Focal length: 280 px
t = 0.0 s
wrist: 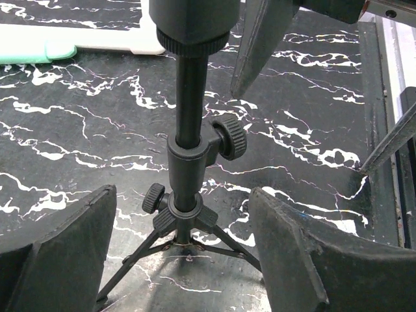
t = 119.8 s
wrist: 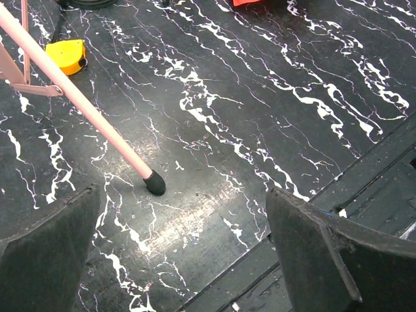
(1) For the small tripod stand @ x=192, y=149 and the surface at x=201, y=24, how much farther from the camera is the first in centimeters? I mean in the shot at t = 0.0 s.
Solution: 6cm
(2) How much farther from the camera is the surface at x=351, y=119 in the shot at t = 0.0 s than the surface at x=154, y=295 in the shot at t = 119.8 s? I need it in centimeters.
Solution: 6cm
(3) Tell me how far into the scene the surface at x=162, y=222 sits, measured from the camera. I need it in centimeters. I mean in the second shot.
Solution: 32cm
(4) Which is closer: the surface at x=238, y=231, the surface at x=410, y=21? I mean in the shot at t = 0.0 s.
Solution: the surface at x=410, y=21
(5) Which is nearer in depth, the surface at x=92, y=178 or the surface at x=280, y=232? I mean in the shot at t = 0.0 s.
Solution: the surface at x=280, y=232
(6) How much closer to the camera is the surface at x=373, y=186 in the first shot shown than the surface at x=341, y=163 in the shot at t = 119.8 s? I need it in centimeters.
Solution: 8cm
